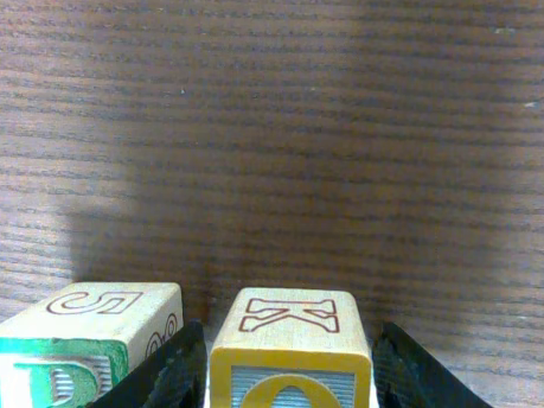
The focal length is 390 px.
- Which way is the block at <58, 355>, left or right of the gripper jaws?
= left
